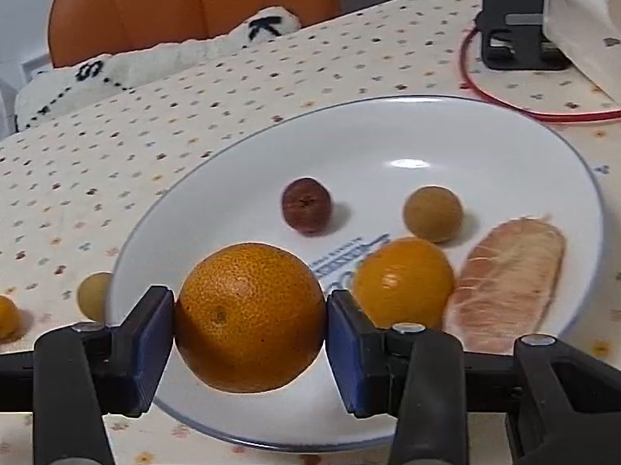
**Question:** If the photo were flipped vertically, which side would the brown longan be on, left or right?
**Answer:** Right

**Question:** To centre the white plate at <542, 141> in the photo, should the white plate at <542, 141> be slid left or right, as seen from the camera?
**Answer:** Left

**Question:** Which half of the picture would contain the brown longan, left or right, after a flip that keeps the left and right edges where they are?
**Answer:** Right

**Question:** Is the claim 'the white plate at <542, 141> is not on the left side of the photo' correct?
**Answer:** Yes

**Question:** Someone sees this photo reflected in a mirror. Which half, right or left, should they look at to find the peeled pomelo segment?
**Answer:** Left

